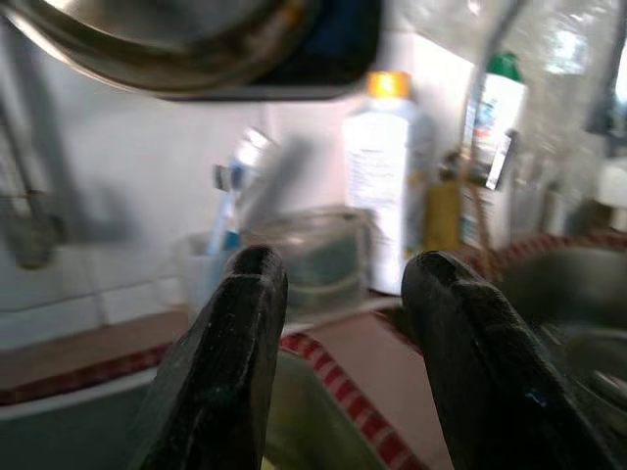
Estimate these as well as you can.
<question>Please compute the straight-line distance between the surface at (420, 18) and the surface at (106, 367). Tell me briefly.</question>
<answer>It's about 48.4 centimeters.</answer>
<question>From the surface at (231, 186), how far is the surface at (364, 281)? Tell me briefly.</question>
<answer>Roughly 16.3 centimeters in a straight line.</answer>
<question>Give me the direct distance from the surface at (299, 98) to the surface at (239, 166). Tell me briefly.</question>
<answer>About 12.6 centimeters apart.</answer>
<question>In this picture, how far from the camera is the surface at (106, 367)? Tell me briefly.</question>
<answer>Close to 33.6 centimeters.</answer>
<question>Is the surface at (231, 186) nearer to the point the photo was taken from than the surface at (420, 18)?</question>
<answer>Yes</answer>
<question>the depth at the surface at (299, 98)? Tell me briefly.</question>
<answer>Roughly 41.3 centimeters.</answer>
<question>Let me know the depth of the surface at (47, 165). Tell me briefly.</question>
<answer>It's about 33.4 centimeters away.</answer>
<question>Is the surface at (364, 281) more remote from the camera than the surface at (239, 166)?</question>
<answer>Yes</answer>
